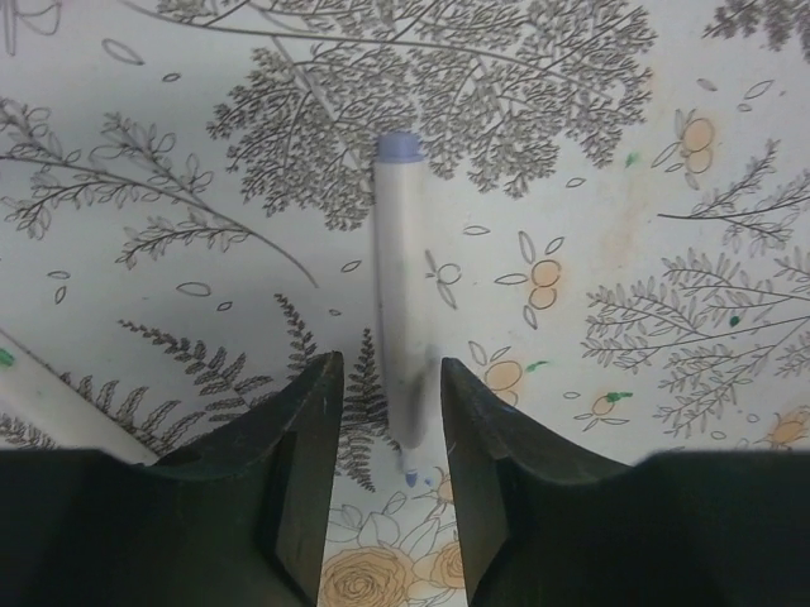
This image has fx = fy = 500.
The sideways correction needed to align the end effector with the slim white pen located at column 400, row 228 is 0.3 centimeters to the right.
The distance separating the purple-blue cap from the fingertips is 6.3 centimeters.
The distance from the camera to the slim white pen located at column 400, row 228 comes out to 14.1 centimeters.
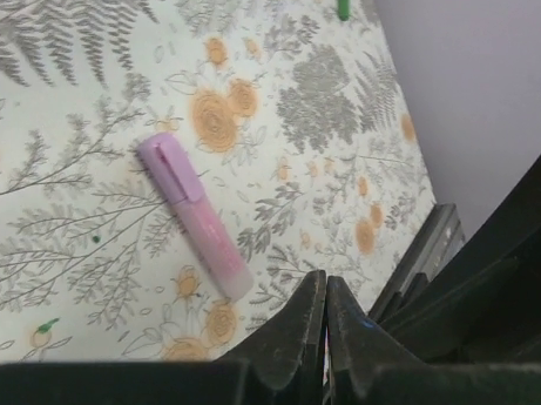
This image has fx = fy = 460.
The sideways correction needed to align the end effector with the purple-blue pen cap is 9.6 centimeters to the left.
The distance from the camera to the purple-blue pen cap comes out to 26.7 centimeters.
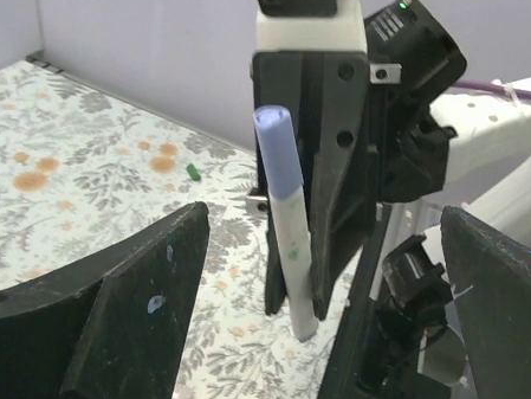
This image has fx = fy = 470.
The sideways correction needed to align the end effector with the purple-blue cap located at column 272, row 120 is 1.6 centimeters to the left.
The distance from the camera to the purple-blue cap located at column 272, row 120 comes out to 14.7 centimeters.
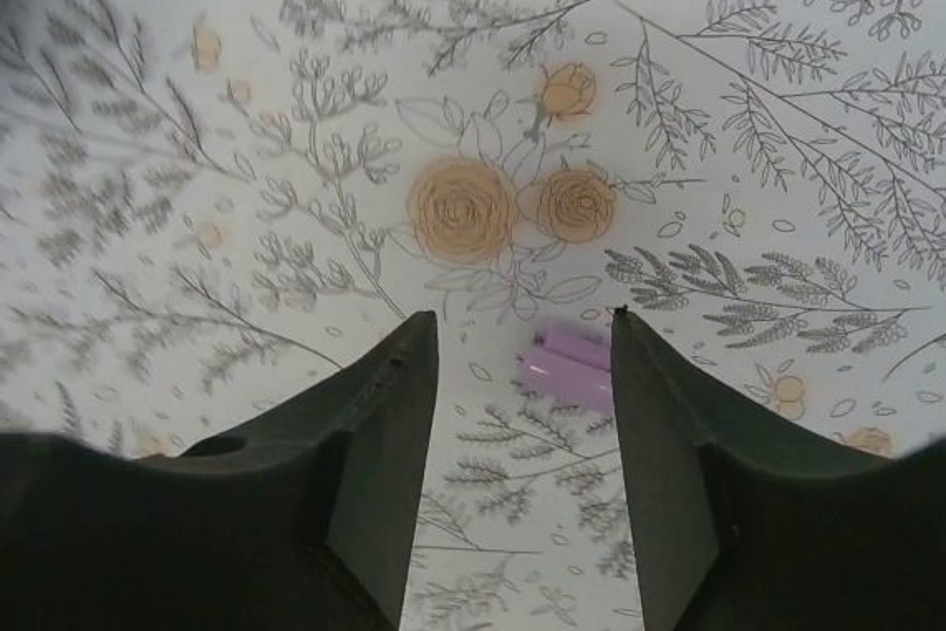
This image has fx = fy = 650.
The sideways correction needed to align the end effector with the pink cap located at column 547, row 373 is 0.7 centimeters to the right.
The distance from the camera to the pink cap located at column 547, row 373 comes out to 24.2 centimeters.
